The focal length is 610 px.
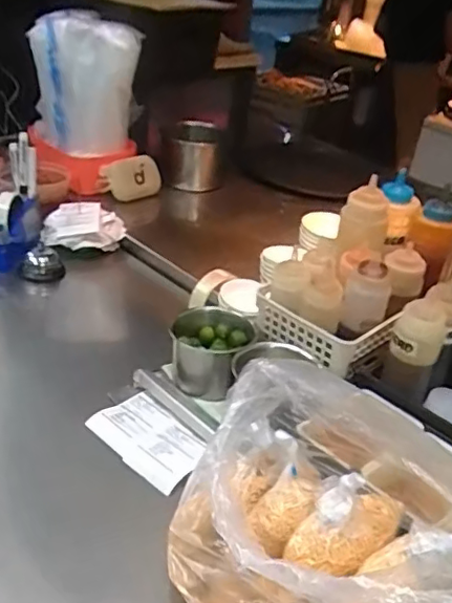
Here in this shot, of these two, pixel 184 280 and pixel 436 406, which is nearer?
pixel 436 406

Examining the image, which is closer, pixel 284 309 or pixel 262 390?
pixel 262 390

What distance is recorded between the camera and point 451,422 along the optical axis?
70.6 centimetres

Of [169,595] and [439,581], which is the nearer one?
[439,581]

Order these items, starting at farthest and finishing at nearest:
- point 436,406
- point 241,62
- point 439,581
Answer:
point 241,62
point 436,406
point 439,581

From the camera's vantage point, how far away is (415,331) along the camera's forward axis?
27.25 inches

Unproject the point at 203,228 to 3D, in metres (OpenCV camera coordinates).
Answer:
(-0.049, -0.161, 1.372)

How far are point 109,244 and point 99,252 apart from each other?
36 millimetres

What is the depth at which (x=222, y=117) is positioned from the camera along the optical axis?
1.531m

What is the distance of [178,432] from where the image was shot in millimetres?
768

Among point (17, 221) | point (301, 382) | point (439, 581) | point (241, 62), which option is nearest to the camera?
point (439, 581)

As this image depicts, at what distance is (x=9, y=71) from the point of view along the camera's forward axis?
1.513 metres

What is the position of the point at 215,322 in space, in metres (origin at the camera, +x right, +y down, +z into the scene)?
(-0.015, 0.031, 0.879)

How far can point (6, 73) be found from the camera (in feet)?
5.061

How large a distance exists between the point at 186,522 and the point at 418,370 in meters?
0.359

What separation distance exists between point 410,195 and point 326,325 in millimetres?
241

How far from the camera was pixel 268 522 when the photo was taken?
0.469 m

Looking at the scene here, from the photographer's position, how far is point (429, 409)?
2.363 ft

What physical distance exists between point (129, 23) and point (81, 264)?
471 mm

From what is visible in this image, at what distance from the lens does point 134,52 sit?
123.3cm

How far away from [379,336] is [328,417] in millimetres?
409

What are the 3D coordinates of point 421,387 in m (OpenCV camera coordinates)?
(0.232, 0.103, 0.725)

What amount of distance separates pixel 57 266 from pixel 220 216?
1.394 feet
